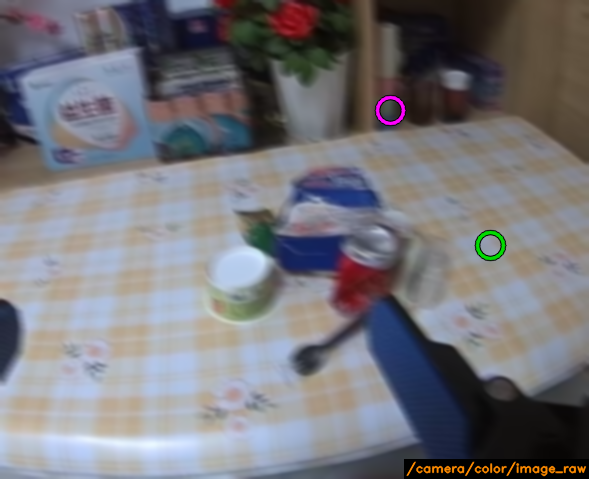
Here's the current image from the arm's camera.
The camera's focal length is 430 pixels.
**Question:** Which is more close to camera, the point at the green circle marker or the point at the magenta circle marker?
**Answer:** the point at the green circle marker

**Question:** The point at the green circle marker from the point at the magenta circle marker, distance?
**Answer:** approx. 42 cm

